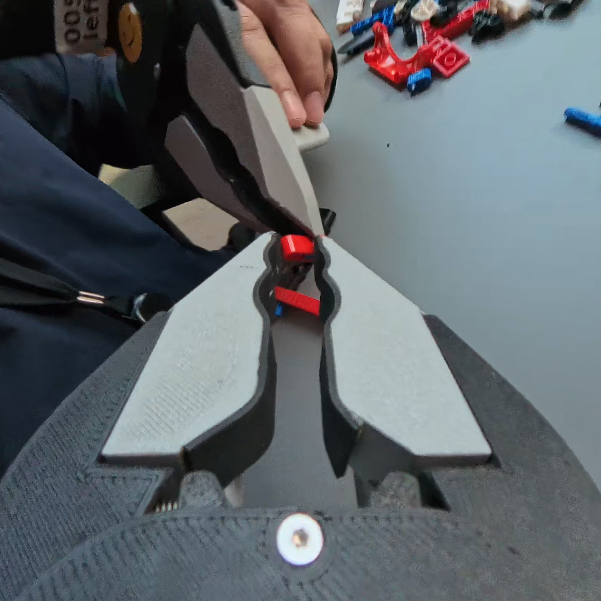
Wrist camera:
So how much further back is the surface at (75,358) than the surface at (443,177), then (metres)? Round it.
0.04 m
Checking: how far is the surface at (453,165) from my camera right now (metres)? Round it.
0.20 m
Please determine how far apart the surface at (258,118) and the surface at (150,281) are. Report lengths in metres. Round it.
0.19 m
